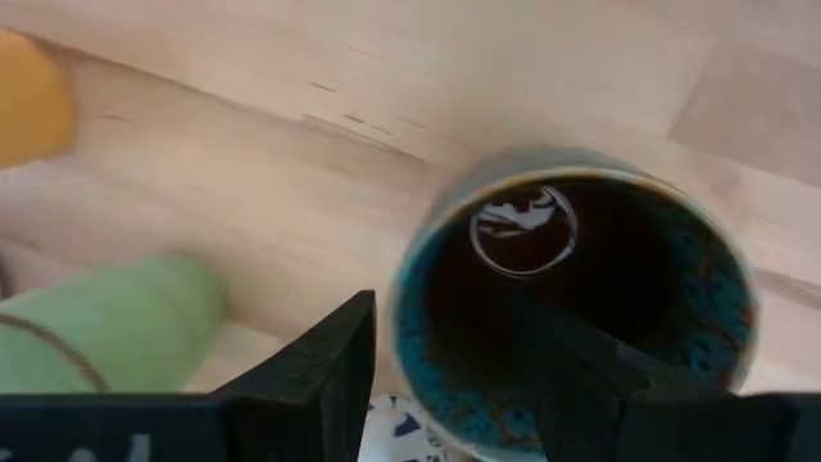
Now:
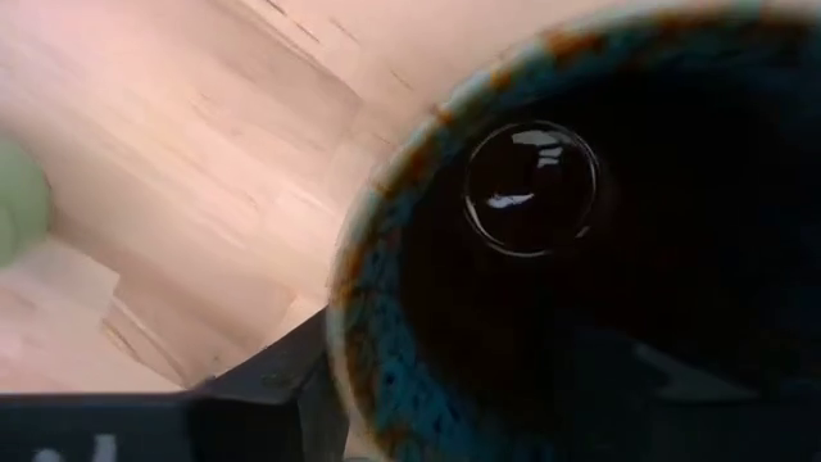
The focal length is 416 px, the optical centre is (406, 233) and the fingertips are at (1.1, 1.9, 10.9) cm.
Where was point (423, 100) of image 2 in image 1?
[476, 154]
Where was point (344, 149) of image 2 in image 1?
[419, 201]
